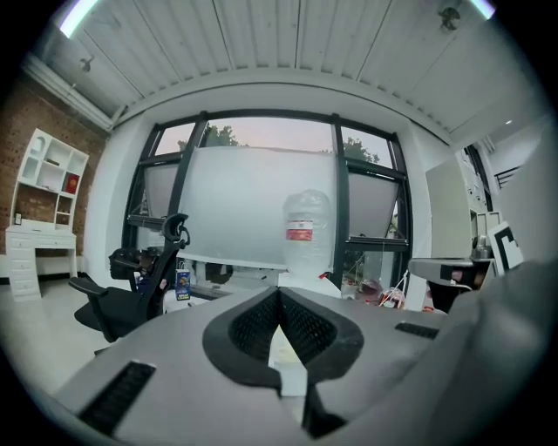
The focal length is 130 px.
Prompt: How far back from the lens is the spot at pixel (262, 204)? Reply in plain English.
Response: Seen from the camera, the spot at pixel (262, 204) lies at a depth of 3.9 feet.

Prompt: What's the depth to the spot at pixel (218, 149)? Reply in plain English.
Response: The range from the camera to the spot at pixel (218, 149) is 4.2 feet.

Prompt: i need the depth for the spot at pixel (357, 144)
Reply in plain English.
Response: The distance between the lens and the spot at pixel (357, 144) is 4.3 feet.

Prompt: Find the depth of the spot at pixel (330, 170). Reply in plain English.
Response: The photo places the spot at pixel (330, 170) at a depth of 3.9 feet.

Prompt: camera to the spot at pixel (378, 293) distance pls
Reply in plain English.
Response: The spot at pixel (378, 293) sits 3.8 feet from the camera.

